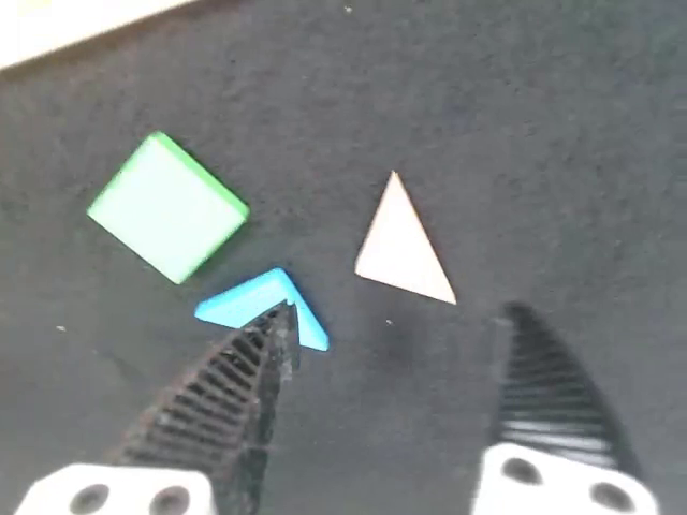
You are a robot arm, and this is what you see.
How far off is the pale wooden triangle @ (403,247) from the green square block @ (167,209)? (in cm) approx. 7.5 cm
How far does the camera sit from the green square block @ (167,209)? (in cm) approx. 15.1 cm
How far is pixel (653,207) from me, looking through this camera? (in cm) approx. 15.4 cm
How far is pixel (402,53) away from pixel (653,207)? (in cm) approx. 9.3 cm
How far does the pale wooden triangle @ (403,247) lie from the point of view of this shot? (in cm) approx. 15.8 cm
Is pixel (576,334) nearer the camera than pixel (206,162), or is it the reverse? pixel (206,162)
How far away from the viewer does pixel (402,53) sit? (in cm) approx. 13.5 cm
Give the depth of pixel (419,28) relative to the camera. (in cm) approx. 13.2 cm
